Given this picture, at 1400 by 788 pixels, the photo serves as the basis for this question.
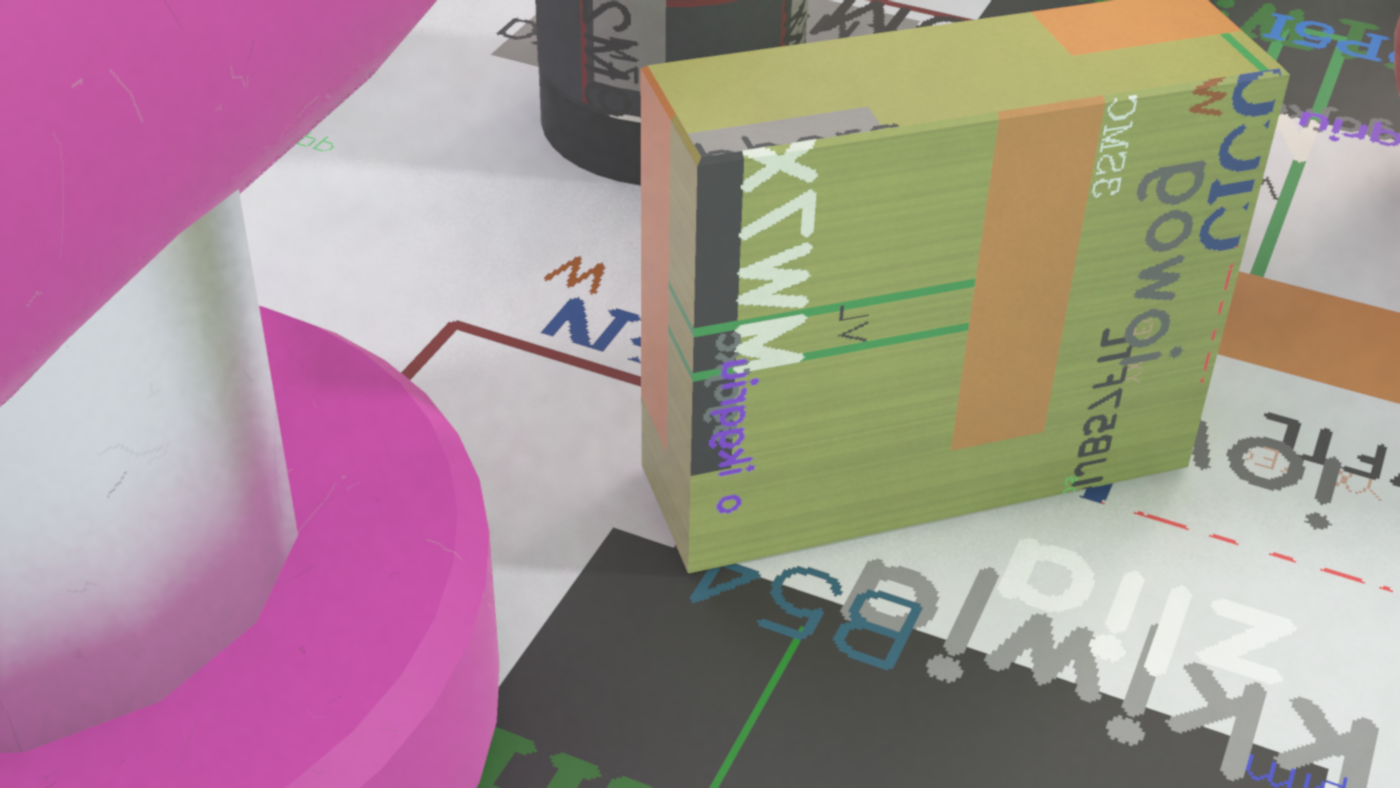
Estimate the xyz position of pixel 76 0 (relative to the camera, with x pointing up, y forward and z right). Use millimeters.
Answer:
(33, 150, -52)

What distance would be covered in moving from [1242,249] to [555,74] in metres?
0.149

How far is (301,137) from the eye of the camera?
216 millimetres

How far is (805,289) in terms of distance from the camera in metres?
0.252

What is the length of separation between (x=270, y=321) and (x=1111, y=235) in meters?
0.126

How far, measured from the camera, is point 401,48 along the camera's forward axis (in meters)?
0.408

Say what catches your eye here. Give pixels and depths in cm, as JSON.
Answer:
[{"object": "box", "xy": [939, 266], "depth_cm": 25.7}]

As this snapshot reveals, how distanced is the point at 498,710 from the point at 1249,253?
0.180 meters

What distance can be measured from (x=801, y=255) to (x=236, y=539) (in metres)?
0.085

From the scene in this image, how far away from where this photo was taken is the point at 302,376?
0.262m

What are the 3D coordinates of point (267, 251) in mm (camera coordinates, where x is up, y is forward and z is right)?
(27, 347, -83)

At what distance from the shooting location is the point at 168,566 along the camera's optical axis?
0.207 meters

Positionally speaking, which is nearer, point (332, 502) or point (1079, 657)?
point (332, 502)

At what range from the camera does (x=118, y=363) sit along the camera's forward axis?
0.187 metres

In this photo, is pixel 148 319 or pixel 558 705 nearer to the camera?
pixel 148 319

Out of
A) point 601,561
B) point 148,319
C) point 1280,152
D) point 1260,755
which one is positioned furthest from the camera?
point 1280,152

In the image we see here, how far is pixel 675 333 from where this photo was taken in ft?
0.856

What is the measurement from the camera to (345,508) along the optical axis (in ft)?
0.792
